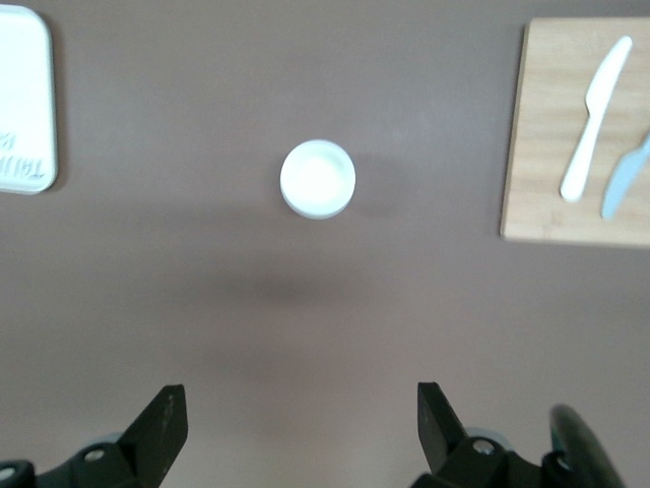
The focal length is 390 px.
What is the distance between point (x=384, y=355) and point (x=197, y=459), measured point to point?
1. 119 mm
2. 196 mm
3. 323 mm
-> 3
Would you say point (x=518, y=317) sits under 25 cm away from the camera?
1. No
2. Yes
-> 1
